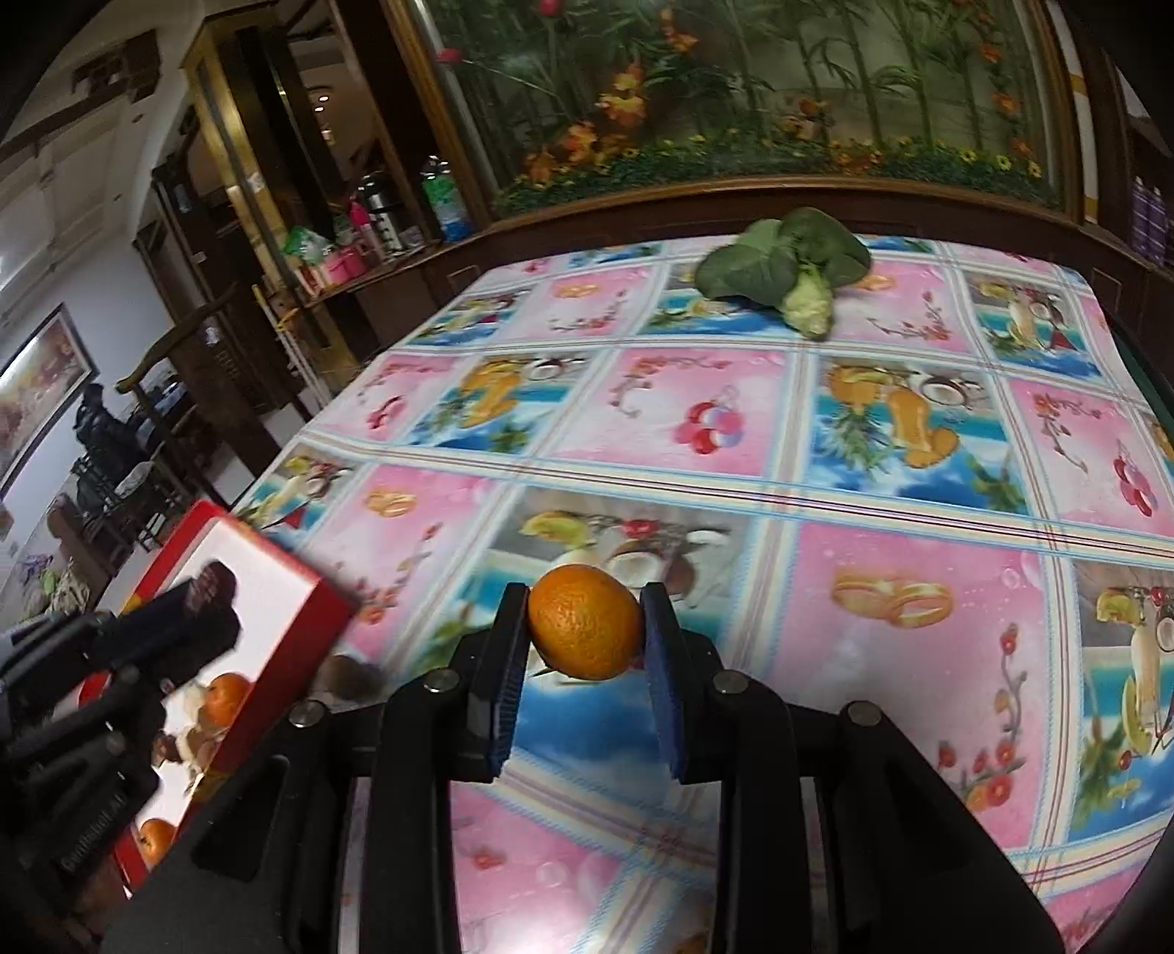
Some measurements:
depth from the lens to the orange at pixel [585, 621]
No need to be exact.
10 cm
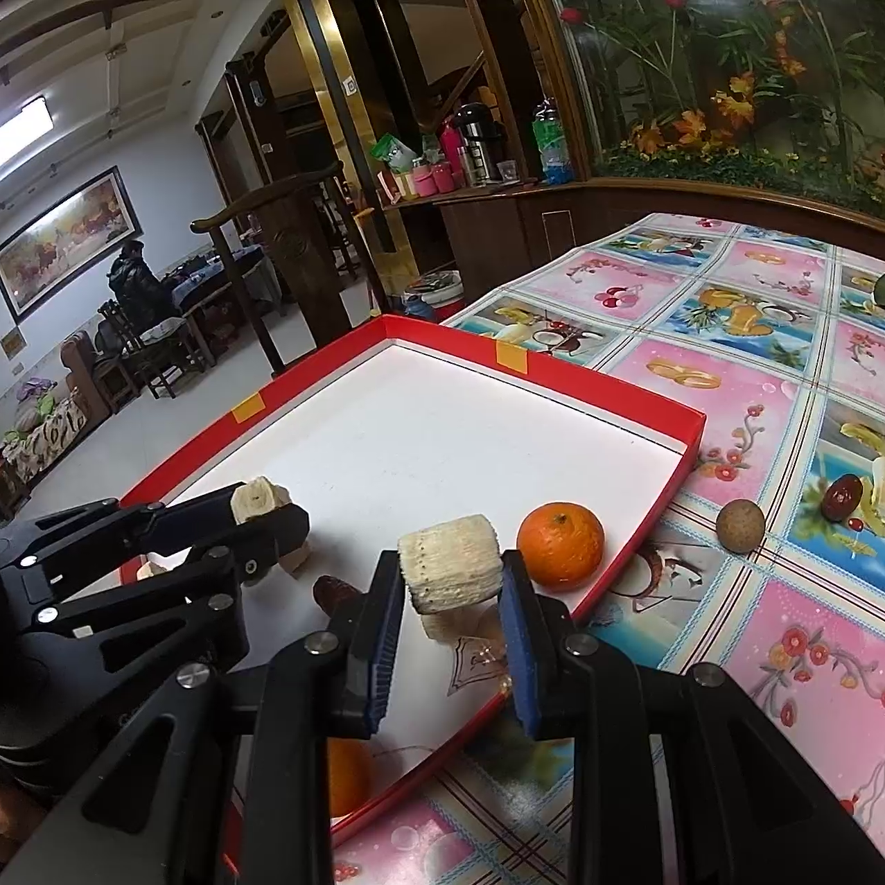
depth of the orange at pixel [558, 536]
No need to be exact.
14 cm
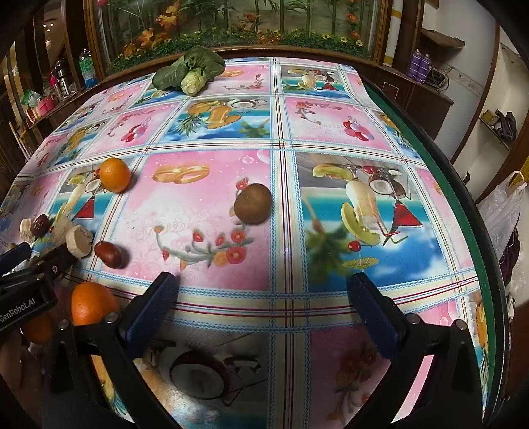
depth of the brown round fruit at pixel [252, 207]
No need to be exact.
12 cm
